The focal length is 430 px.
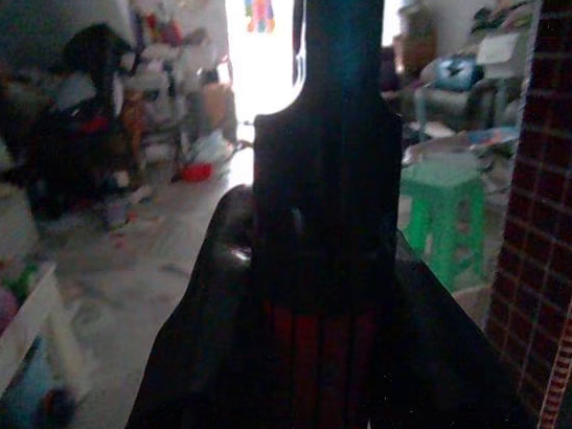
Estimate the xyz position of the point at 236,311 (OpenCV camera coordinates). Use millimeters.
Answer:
(-7, 14, 62)

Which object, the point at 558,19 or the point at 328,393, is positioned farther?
the point at 558,19

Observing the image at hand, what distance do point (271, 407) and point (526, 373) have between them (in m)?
0.737

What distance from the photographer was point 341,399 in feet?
0.227

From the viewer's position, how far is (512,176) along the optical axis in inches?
25.84

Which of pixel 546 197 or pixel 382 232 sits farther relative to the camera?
pixel 546 197

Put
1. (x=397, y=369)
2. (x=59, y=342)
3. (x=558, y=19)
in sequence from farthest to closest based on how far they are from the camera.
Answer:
1. (x=59, y=342)
2. (x=558, y=19)
3. (x=397, y=369)

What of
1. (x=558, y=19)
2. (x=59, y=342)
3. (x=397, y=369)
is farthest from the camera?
(x=59, y=342)

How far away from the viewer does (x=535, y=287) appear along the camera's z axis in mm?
632

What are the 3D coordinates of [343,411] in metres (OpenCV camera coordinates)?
(0.009, 0.033, 0.070)

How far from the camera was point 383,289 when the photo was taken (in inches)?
2.57

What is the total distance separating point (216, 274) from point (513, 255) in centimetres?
70.9

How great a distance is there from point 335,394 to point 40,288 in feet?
3.452

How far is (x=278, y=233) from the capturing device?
6.4 cm

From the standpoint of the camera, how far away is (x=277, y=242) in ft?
0.210

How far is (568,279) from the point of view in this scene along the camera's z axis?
573mm

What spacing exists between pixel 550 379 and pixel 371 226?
0.712m

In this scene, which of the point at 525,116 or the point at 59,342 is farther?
the point at 59,342

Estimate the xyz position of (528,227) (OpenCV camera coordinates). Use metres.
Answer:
(0.358, 0.019, 0.634)

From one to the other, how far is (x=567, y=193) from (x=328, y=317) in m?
0.614

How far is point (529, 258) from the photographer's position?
0.638 metres

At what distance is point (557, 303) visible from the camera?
0.593 meters
